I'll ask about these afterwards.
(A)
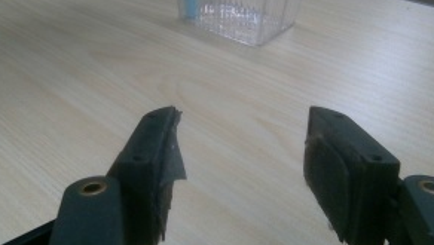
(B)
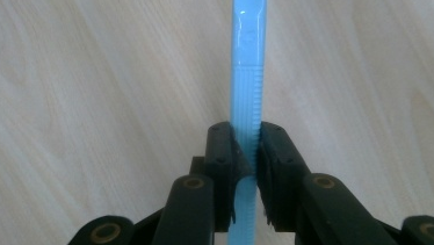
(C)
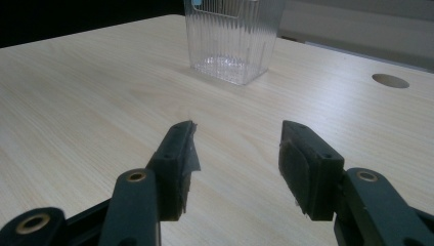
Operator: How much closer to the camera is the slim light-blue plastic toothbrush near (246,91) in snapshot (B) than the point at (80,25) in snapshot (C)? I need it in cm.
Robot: 58.8 centimetres
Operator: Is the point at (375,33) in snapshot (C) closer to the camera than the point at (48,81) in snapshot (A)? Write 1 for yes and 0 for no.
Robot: 0
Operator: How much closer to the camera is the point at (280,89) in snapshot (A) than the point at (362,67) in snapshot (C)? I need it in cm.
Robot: 12.9 centimetres
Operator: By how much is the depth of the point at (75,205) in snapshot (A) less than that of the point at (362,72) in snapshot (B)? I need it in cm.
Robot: 8.1 centimetres
